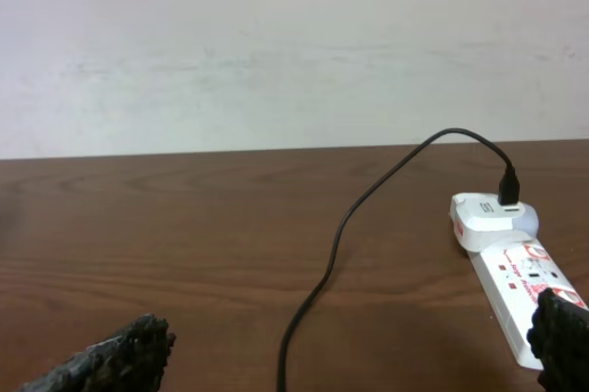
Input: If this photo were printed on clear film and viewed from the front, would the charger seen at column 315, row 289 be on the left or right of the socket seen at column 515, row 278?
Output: left
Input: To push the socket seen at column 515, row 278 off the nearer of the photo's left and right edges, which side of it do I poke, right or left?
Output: left
